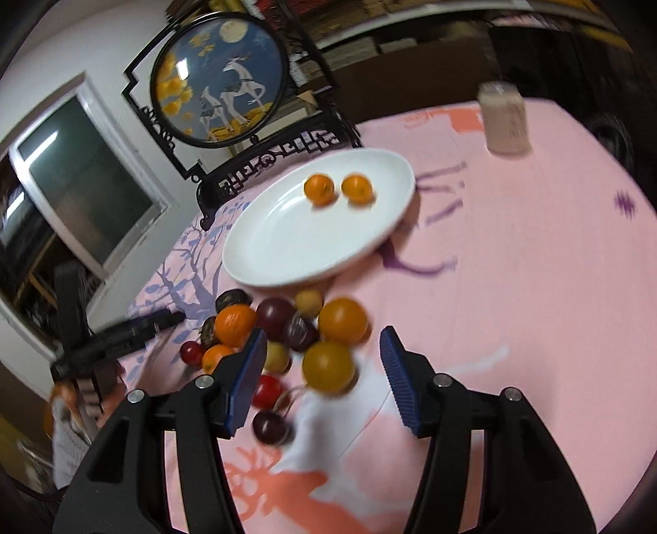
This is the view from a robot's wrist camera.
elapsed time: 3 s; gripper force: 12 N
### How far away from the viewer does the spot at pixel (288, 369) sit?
It's 7.7 inches away.

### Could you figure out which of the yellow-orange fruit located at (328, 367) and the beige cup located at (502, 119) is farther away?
The more distant is the beige cup.

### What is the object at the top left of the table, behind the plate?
A round decorative screen in a black frame

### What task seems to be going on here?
Fruit seems to be getting sorted, with some of it placed on a plate.

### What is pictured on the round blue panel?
It shows two pale deer with golden plants and a pale moon on a blue background.

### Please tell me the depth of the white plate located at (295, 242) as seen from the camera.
About 12.0 inches.

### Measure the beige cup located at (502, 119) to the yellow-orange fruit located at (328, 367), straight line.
The distance is about 12.8 inches.

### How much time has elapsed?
3 s

